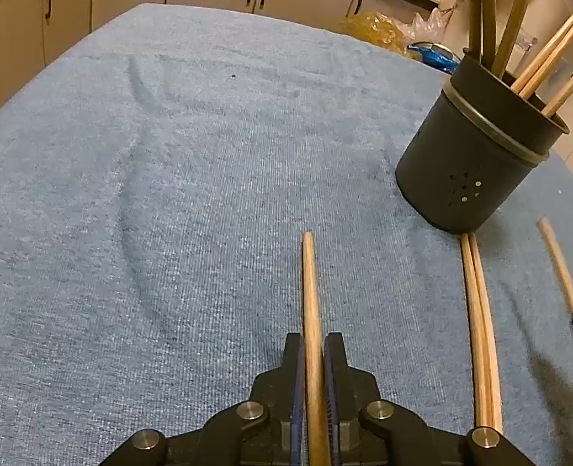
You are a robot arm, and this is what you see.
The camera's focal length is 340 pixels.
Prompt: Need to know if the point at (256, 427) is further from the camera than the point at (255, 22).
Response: nope

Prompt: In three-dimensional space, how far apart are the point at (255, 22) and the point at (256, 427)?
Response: About 0.469 m.

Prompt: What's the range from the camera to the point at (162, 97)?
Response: Roughly 0.225 m from the viewpoint.

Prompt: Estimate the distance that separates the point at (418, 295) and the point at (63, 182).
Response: That's roughly 0.198 m.

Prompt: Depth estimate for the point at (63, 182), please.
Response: It's 0.154 m away.

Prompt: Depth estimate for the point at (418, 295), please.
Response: It's roughly 0.163 m from the lens.

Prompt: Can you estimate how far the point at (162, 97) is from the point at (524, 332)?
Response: Approximately 0.291 m.

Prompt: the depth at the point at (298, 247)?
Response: Somewhere near 0.165 m.

